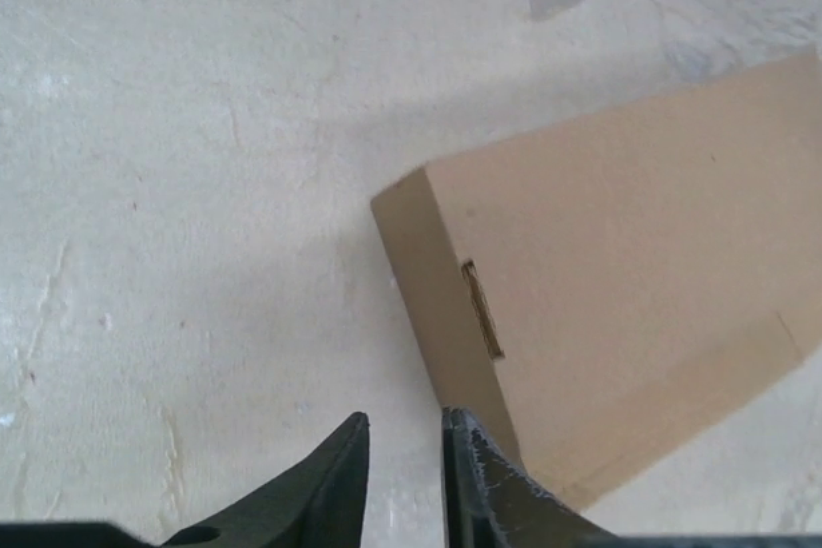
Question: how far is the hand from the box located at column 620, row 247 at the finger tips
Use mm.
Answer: 91mm.

